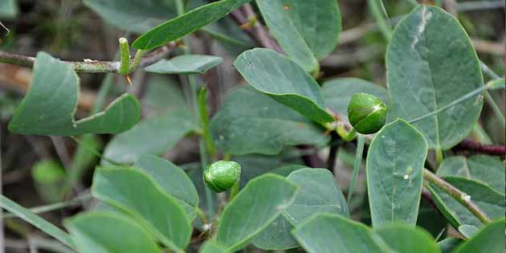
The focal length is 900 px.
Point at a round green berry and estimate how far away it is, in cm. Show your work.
Position in the image: (222, 175)
Opposite edges: (204, 182), (240, 167)
Size in pixels = sqrt((240 - 204)^2 + (182 - 167)^2) = 39 px
True size: about 1.0 cm
Distance from the camera = focal length * true size / size in pixels = 900 * 1.0 / 39 = 23.1 cm
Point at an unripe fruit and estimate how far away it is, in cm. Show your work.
Position in the image: (366, 113)
Opposite edges: (355, 93), (377, 131)
Size in pixels = sqrt((377 - 355)^2 + (131 - 93)^2) = 44 px
True size: about 1.2 cm
Distance from the camera = focal length * true size / size in pixels = 900 * 1.2 / 44 = 24.5 cm
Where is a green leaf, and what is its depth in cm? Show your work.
Position in the image: (434, 75)
Opposite edges: (420, 6), (449, 147)
Size in pixels = sqrt((449 - 420)^2 + (147 - 6)^2) = 144 px
True size: about 4.4 cm
Distance from the camera = focal length * true size / size in pixels = 900 * 4.4 / 144 = 27.5 cm
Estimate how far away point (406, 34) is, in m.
0.273
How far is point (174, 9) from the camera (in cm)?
32.0
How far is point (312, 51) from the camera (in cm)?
29.0
